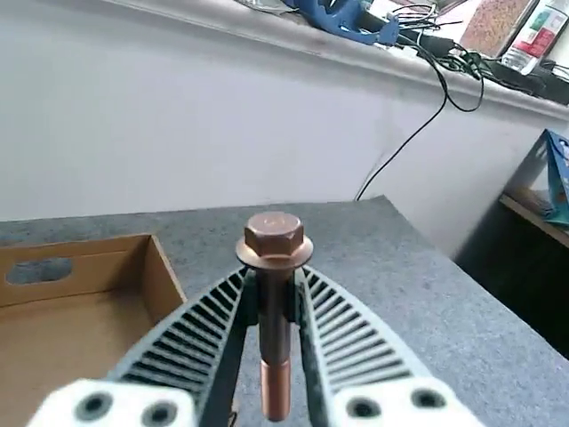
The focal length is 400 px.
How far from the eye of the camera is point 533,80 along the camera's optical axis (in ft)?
2.771

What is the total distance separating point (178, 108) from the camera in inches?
17.73

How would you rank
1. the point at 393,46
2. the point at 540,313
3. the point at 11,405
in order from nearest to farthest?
the point at 11,405
the point at 393,46
the point at 540,313

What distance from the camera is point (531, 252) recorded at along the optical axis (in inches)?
51.54

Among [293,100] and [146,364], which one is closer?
[146,364]

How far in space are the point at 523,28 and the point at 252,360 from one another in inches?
34.38

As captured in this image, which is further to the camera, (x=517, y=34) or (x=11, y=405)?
(x=517, y=34)

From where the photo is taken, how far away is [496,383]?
0.463 meters

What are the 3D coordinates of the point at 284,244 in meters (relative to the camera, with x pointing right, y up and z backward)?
(0.000, -0.009, -0.114)

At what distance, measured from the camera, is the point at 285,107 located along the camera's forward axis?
0.533m

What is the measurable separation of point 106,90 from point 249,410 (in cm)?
32.5

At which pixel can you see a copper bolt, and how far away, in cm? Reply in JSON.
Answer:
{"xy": [274, 245], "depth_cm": 11.4}

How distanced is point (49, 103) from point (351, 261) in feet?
1.361

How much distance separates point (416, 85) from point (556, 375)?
461 millimetres

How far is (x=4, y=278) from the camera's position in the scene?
1.053ft

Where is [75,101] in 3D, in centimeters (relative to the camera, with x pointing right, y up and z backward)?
(-20.1, 10.7, -38.7)

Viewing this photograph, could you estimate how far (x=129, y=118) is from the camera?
42.6 centimetres

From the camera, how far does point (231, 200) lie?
58.0cm
